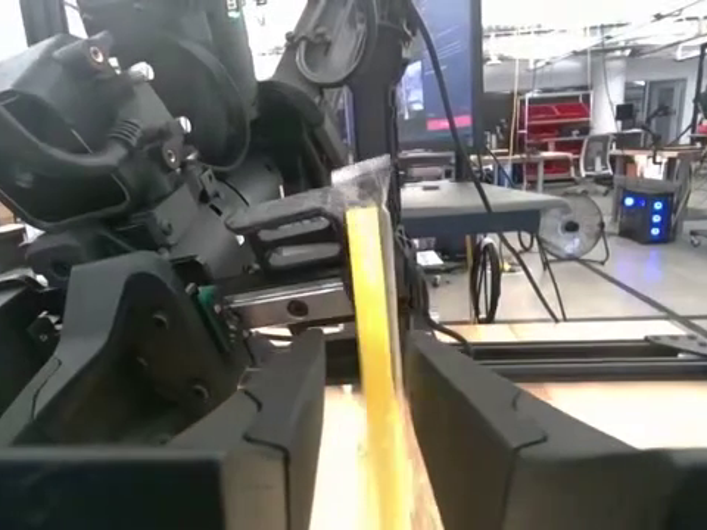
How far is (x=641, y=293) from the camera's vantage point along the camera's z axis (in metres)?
3.28

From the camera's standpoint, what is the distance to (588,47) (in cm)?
480.9

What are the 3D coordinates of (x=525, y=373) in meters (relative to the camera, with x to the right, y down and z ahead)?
(0.203, 0.129, 0.581)

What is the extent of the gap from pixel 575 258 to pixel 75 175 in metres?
4.39

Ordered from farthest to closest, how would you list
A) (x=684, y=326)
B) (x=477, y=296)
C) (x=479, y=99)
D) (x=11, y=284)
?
1. (x=684, y=326)
2. (x=477, y=296)
3. (x=479, y=99)
4. (x=11, y=284)

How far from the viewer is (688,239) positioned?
453.1 cm

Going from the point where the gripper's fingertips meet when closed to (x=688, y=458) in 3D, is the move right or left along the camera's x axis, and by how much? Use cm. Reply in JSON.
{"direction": "right", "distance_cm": 2.2}

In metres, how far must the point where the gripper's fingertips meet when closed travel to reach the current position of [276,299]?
0.03

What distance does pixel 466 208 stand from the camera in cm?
98.5

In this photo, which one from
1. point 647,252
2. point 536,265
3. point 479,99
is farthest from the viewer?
point 647,252

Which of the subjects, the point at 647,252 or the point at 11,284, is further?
the point at 647,252

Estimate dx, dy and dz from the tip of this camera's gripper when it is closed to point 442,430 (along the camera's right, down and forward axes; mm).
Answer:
(12, 9, -27)

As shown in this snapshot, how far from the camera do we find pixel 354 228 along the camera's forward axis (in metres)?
0.11

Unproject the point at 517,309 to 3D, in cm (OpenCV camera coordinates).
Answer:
(101.7, 28.0, 304.5)

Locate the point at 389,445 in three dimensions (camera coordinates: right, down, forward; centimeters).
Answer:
(0.8, 4.0, 10.5)

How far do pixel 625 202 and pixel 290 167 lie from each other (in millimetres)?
5019

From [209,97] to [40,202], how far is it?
8.0cm

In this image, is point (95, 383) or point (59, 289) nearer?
point (95, 383)

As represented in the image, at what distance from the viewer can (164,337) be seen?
0.13 m

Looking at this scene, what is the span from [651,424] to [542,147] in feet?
16.05

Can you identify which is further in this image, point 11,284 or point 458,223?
point 458,223

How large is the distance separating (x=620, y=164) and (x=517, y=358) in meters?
4.94

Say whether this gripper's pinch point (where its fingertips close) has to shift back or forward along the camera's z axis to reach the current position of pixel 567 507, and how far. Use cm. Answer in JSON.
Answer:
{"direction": "back", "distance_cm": 6.0}

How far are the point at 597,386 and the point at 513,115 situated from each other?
4.67 metres

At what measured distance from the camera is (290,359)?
86mm

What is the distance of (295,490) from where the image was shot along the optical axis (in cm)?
6.4

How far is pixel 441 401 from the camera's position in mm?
83
